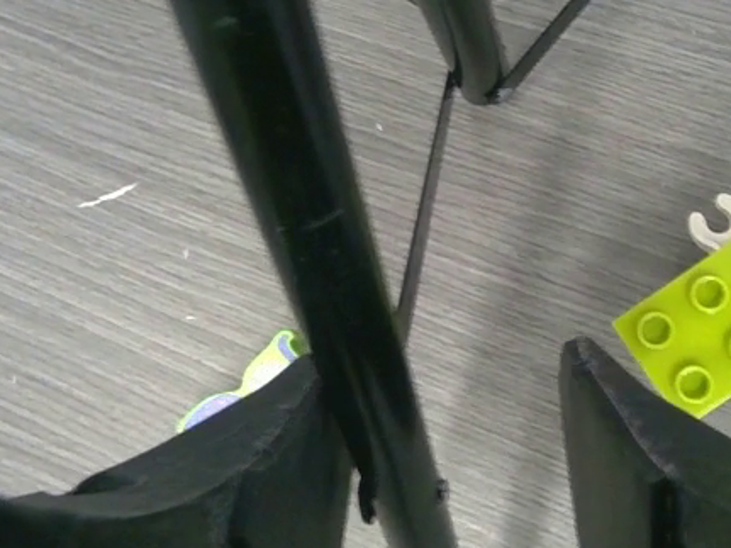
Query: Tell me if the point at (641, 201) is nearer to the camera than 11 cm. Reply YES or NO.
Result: NO.
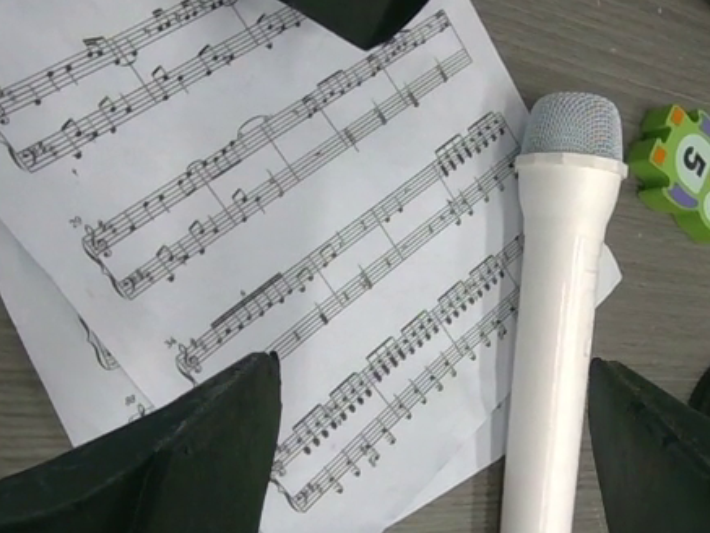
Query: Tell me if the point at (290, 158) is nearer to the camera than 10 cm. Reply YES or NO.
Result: NO.
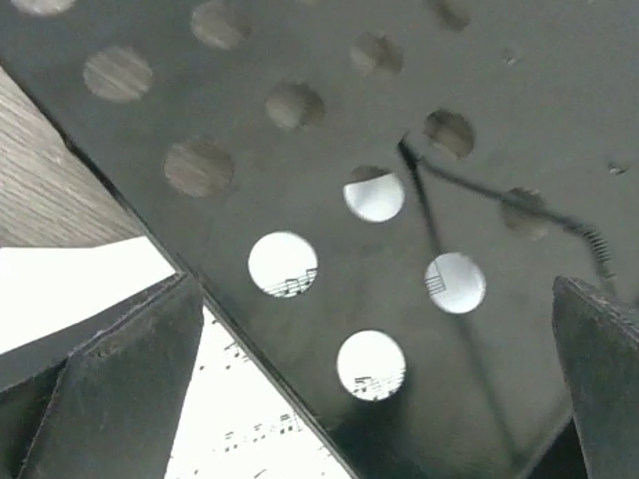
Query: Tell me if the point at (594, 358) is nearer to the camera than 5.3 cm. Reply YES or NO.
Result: NO.
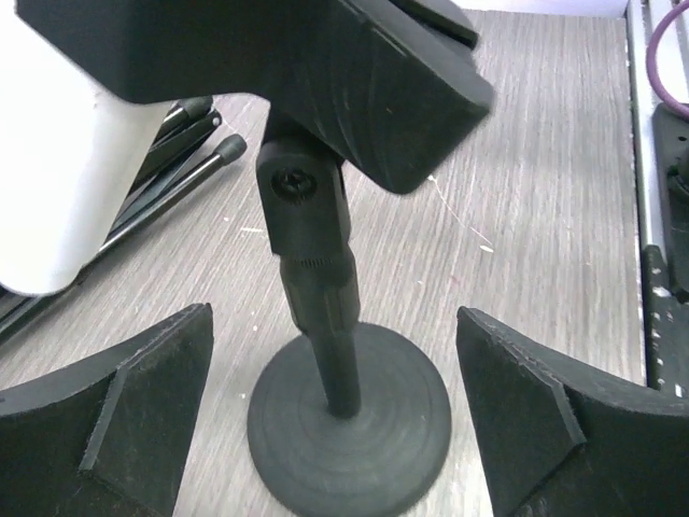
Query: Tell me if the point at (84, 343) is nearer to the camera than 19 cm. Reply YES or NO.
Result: NO.
